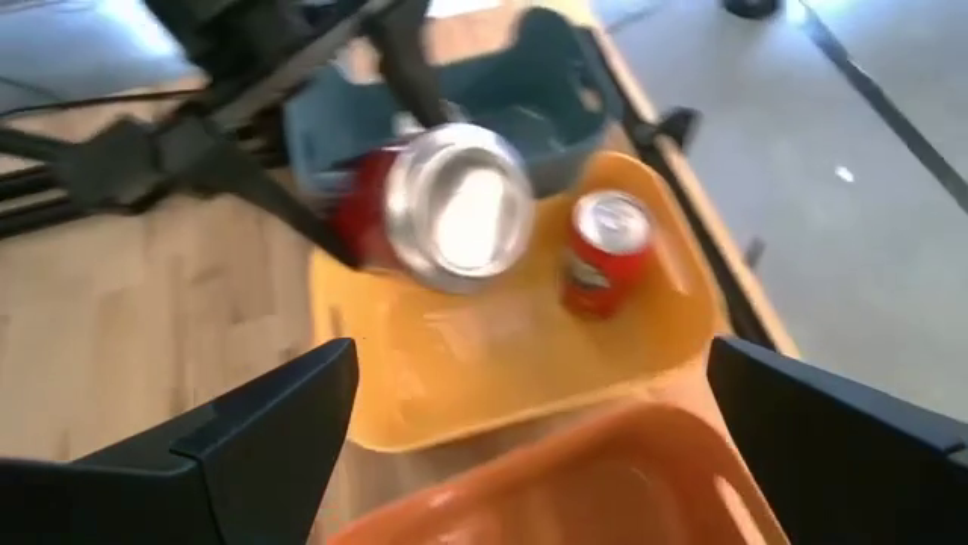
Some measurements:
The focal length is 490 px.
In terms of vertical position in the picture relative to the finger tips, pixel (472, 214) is further up.
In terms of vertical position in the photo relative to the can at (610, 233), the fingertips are further down.
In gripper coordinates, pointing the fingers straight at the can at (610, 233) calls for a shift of 0.072 m right and 0.042 m down.
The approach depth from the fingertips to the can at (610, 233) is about 0.245 m.
